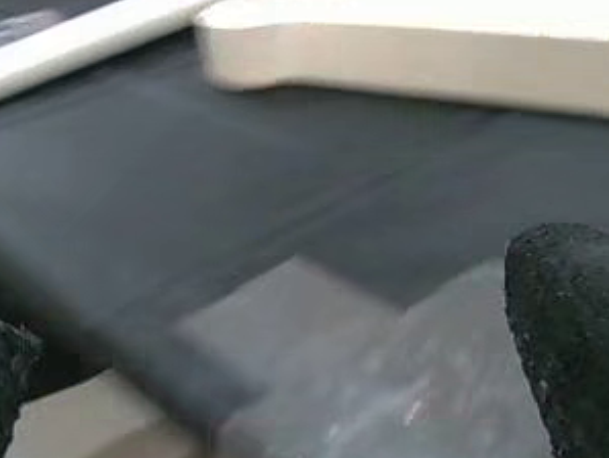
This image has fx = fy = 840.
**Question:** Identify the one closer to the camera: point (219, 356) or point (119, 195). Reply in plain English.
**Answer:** The closer one is point (219, 356).

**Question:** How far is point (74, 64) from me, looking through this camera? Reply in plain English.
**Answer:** Around 19.3 inches.

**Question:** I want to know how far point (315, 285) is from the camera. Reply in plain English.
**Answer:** Estimated at 11.1 inches.

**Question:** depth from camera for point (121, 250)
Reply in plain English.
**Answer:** The depth is 12.3 inches.

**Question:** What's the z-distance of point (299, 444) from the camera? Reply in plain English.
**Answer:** Looks like 8.5 inches.

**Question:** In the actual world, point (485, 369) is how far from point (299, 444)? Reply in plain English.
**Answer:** ~2.3 inches

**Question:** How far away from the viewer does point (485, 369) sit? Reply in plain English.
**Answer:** Estimated at 9.4 inches.

